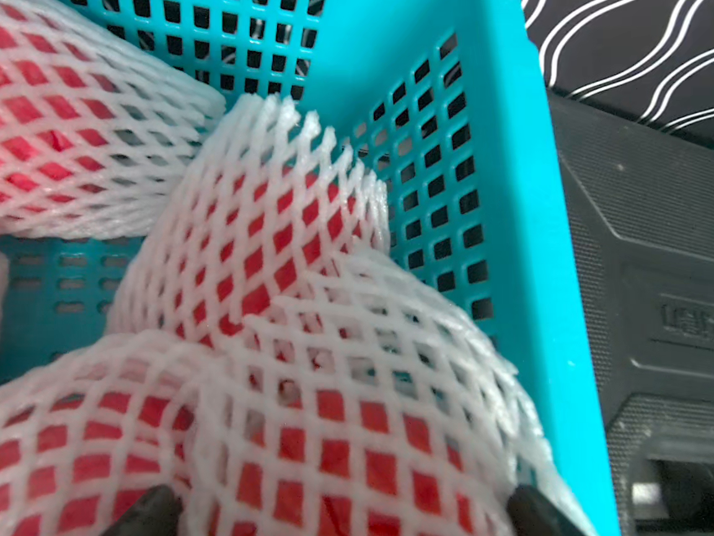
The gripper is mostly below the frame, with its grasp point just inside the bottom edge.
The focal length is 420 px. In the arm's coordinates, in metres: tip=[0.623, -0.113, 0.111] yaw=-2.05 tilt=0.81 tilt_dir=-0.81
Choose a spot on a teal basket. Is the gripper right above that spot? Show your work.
Teal basket: at (368, 21)
Spot straight below the gripper: (311, 490)
Gap right in the image ≈ 0.016 m
Gap up in the image ≈ 0.154 m
Image right, in the arm's axes = (cos(yaw), sin(yaw)) = (cos(-2.05), sin(-2.05)) = (-0.461, -0.887)
Image up, in the arm's axes = (-sin(yaw), cos(yaw)) = (0.887, -0.461)
Move = gap right × image right + gap up × image up = 0.016 × (-0.461, -0.887) + 0.154 × (0.887, -0.461) = (0.129, -0.085) m
Goal = tip + move = (0.623, -0.113) + (0.129, -0.085) = (0.752, -0.198) m
Distance to move = √(0.129² + (-0.085)²) = 0.154 m
Lined up (within 0.02 m)? 0.154 ≥ 0.02, so no
